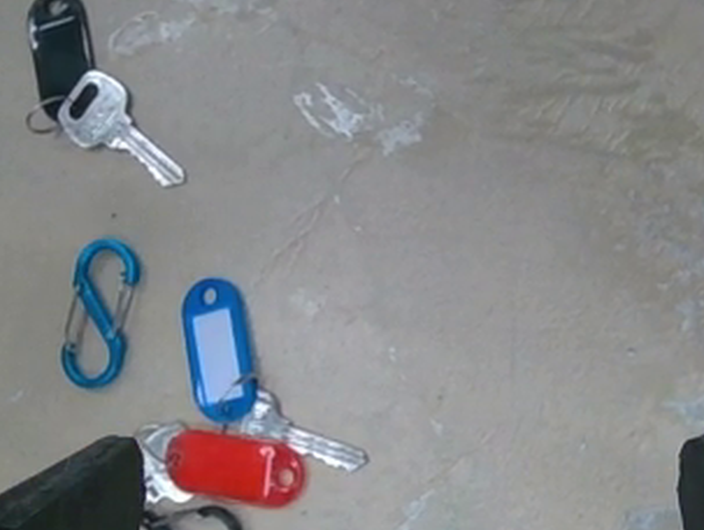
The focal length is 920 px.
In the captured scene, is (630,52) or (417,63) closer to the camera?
(630,52)

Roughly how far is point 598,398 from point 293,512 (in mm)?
106

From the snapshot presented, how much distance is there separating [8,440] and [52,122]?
11.5cm

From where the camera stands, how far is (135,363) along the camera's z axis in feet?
1.048

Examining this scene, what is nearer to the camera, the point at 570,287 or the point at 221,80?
the point at 570,287

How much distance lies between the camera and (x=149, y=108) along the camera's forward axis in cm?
32.8

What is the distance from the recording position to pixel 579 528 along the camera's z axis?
268mm

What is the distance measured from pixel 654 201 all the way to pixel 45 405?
0.719 ft

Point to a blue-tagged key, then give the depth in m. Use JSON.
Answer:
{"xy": [214, 347], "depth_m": 0.307}

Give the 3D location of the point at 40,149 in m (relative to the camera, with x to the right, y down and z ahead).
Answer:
(-0.111, -0.040, 0.340)

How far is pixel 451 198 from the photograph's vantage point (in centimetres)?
29.2

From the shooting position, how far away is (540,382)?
0.276m

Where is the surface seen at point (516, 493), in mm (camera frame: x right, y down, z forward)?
(51, 71, 275)

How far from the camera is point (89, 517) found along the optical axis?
125 millimetres

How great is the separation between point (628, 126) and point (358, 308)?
101 mm

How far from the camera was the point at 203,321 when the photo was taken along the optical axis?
310 mm

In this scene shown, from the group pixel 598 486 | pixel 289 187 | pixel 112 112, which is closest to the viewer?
pixel 598 486

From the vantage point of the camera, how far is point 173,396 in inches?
12.36
